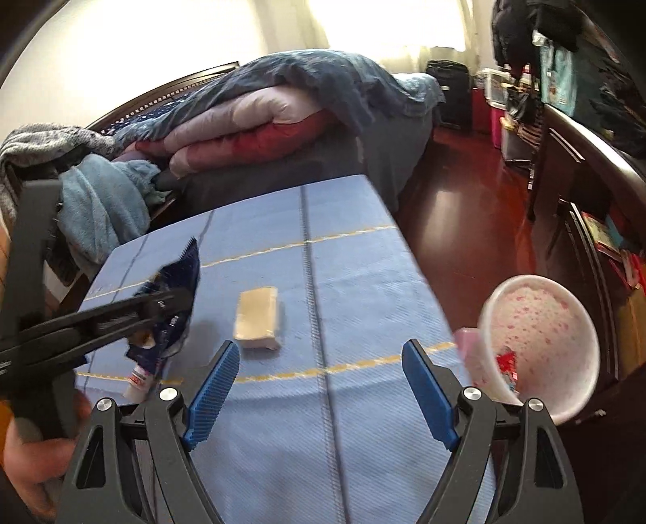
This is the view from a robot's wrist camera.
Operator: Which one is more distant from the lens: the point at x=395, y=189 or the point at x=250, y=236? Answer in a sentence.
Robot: That's the point at x=395, y=189.
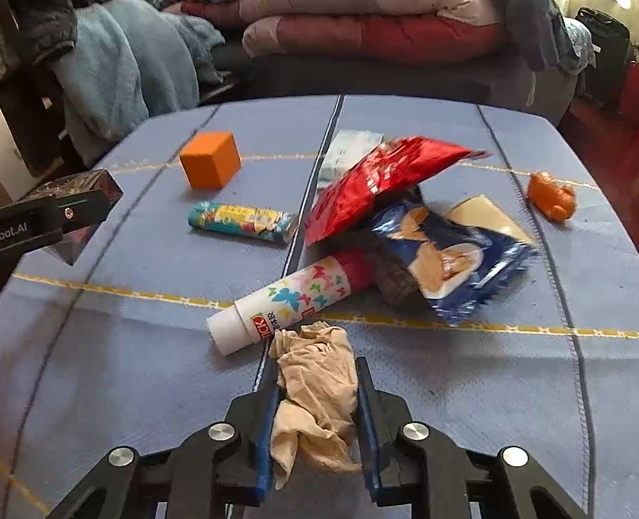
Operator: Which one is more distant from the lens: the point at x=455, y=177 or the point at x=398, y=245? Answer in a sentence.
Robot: That's the point at x=455, y=177.
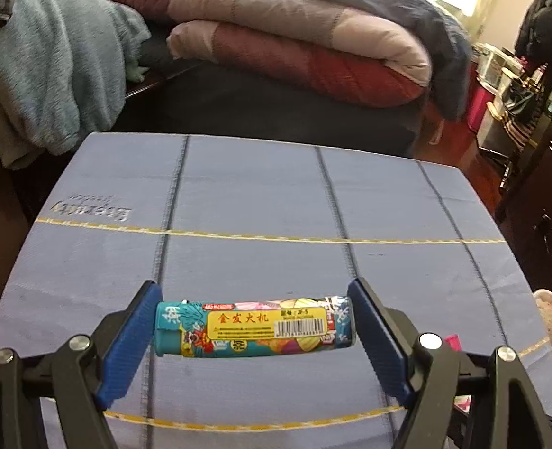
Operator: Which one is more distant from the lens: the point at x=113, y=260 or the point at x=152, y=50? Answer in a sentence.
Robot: That's the point at x=152, y=50.
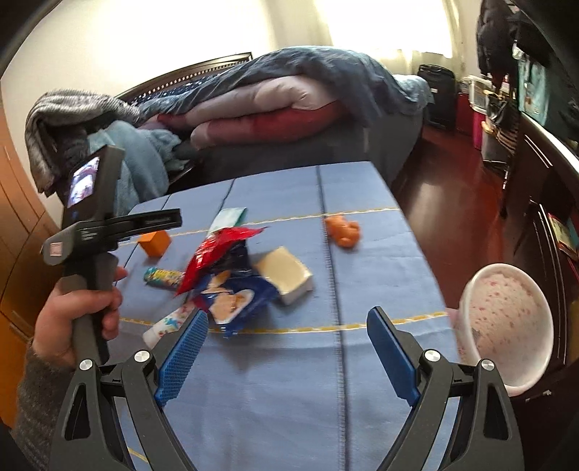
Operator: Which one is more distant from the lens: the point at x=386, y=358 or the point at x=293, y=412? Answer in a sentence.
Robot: That's the point at x=293, y=412.
